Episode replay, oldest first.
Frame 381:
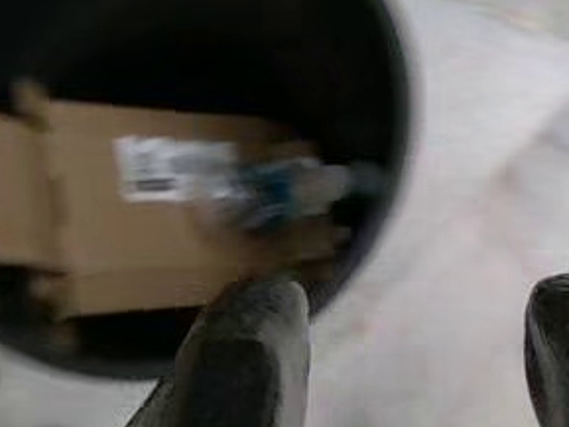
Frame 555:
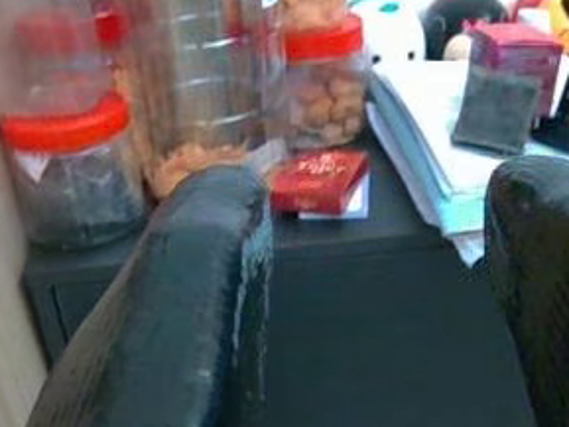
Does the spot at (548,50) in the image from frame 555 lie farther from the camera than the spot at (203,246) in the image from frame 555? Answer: Yes.
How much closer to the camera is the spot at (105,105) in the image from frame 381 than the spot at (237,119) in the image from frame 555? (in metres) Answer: 0.117m.
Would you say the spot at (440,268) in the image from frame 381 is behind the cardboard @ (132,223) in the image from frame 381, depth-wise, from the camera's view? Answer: Yes.
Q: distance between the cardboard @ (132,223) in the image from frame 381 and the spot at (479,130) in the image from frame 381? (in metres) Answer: 0.305m.
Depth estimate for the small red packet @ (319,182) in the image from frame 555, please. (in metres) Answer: 0.693m.
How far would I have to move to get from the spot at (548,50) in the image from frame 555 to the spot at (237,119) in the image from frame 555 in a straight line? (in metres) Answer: 0.276m.
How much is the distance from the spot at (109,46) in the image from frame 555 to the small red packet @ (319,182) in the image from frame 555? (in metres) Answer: 0.216m.
